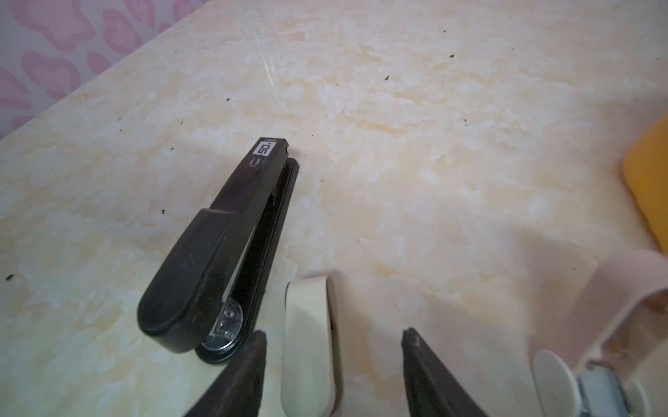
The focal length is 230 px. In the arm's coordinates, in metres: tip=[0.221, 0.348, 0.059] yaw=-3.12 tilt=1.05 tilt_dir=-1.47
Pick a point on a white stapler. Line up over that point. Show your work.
White stapler: at (311, 343)
Going straight down, the gripper lands at: (343, 351)
Gap right in the picture ≈ -0.012 m
Gap up in the picture ≈ 0.001 m
Picture right, in the arm's axes = (cos(yaw), sin(yaw)) = (cos(-3.12), sin(-3.12)) = (-1.000, -0.022)
Picture up, in the arm's axes = (-sin(yaw), cos(yaw)) = (0.022, -1.000)
Move = gap right · picture right + gap up · picture up = -0.012 · (-1.000, -0.022) + 0.001 · (0.022, -1.000) = (0.012, -0.001) m
Target = tip + move = (0.221, 0.348) + (0.012, -0.001) = (0.233, 0.347) m
Distance to move = √(0.012² + (-0.001)²) = 0.012 m
Already lined up (within 0.02 m)? 0.012 < 0.02, so yes
